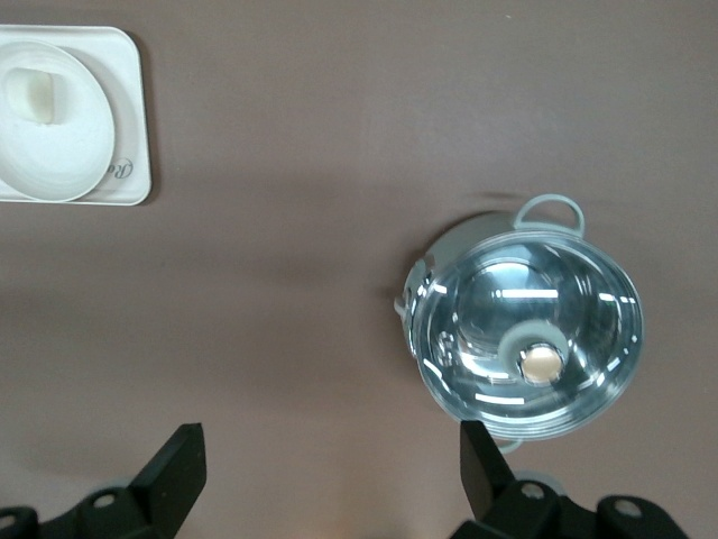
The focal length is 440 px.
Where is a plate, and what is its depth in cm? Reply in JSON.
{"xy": [56, 162], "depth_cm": 59.5}
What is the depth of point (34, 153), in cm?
59.4
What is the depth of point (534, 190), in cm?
55.5
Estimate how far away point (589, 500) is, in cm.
66.7
